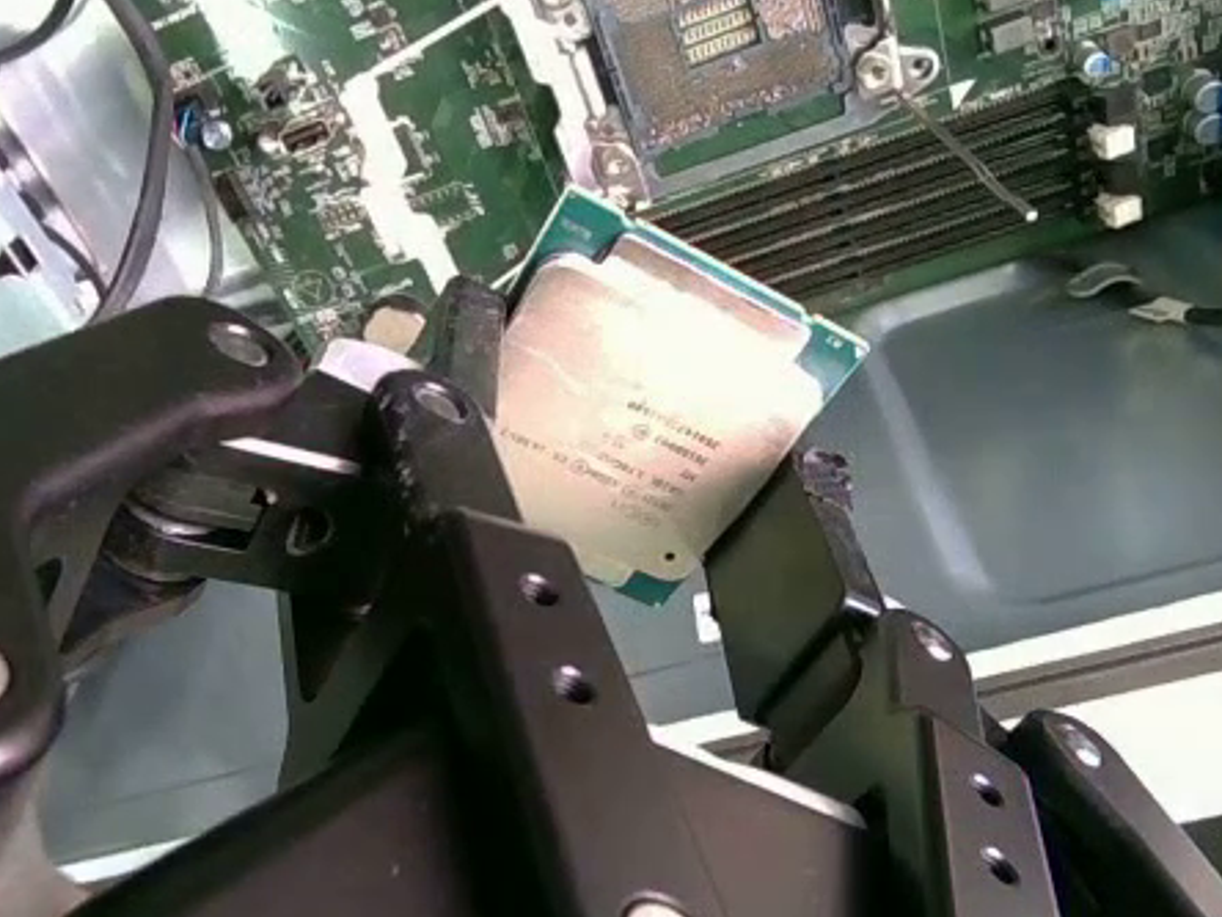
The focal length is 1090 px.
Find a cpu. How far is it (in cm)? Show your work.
Pixel: (645, 433)
Edge pixels: (504, 332), (765, 480)
Size in pixels = sqrt((765 - 504)^2 + (480 - 332)^2) = 300 px
True size ≈ 4.2 cm
Depth = focal length * true size / size in pixels = 1090 * 4.2 / 300 = 15.3 cm
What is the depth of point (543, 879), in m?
0.064
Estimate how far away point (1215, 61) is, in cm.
27.8
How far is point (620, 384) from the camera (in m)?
0.143
